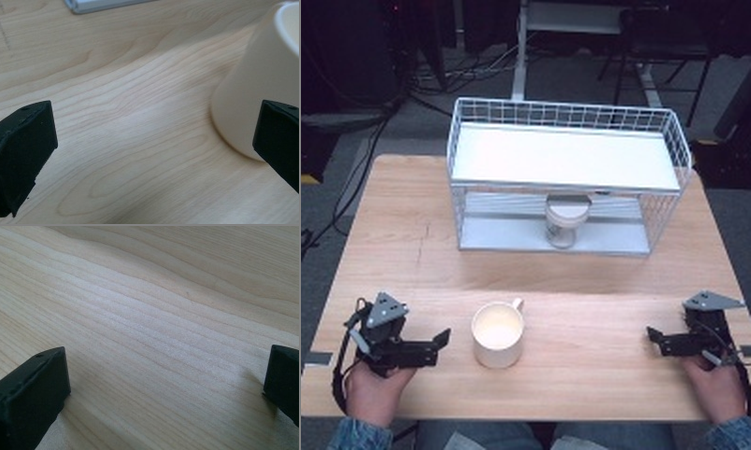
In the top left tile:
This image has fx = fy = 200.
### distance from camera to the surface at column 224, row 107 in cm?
16.7cm

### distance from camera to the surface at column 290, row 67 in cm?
11.1cm

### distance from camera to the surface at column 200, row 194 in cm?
14.9cm

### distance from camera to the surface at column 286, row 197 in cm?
16.0cm

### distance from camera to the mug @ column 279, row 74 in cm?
11.7cm

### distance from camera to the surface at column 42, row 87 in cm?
17.2cm

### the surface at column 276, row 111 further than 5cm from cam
Yes

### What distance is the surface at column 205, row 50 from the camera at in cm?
24.0cm

